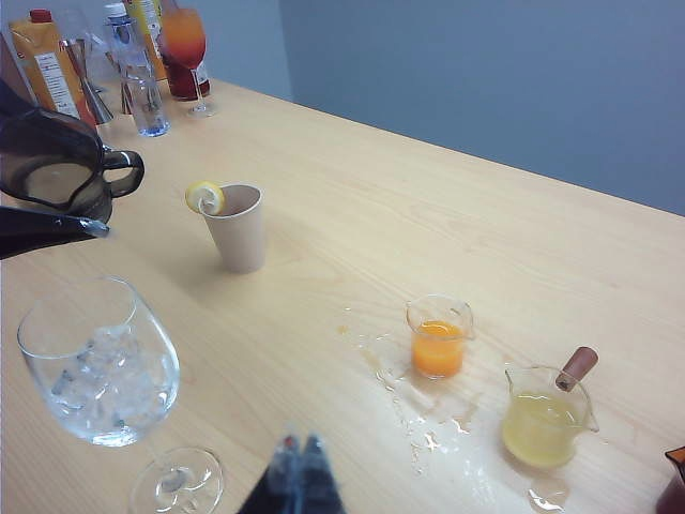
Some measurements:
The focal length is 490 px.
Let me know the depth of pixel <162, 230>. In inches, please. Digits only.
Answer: 27.6
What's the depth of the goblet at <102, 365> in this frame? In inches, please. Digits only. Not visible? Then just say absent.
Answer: 11.5
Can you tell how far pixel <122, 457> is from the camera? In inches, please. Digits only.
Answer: 16.7
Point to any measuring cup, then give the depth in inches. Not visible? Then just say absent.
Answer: <54, 161>, 11.3 inches
